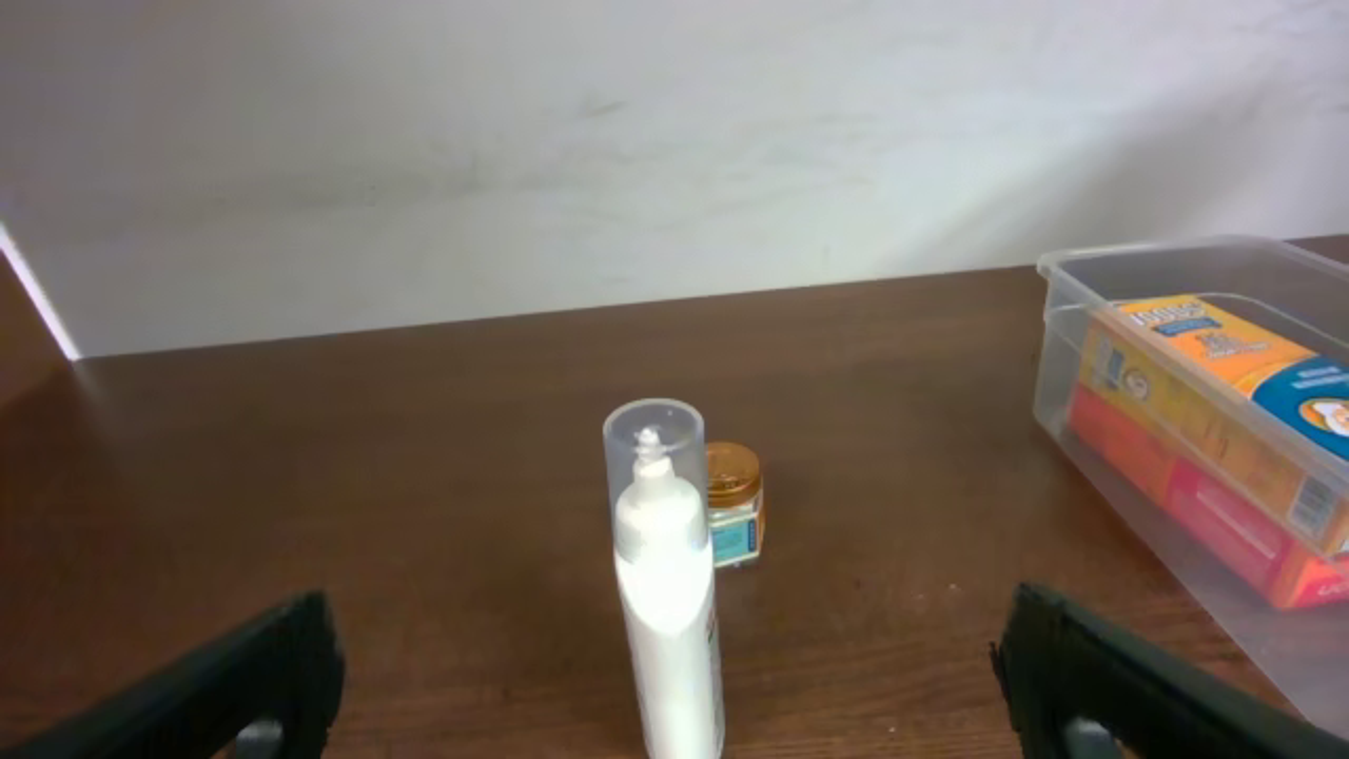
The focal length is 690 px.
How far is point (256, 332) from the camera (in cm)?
63.3
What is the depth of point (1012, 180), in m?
0.594
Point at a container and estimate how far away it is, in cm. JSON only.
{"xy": [1191, 386], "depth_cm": 27.7}
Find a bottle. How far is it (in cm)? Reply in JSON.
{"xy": [654, 429], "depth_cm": 19.2}
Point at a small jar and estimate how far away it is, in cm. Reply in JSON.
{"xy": [732, 462], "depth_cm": 31.8}
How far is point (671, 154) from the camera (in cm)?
57.2
